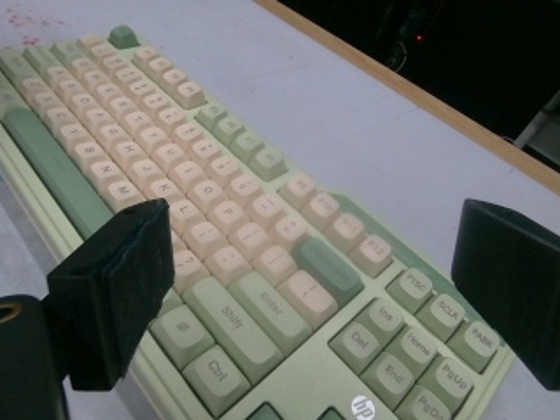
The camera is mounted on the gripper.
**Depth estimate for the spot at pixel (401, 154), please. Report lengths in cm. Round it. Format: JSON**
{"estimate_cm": 35}

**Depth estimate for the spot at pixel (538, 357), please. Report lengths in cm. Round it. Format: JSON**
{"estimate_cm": 7}

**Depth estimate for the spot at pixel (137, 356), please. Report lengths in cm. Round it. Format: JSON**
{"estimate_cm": 15}

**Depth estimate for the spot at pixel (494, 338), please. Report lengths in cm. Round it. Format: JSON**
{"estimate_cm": 18}

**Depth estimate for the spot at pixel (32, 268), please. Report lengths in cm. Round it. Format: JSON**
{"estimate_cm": 19}

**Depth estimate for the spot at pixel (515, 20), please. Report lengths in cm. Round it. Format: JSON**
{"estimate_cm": 142}

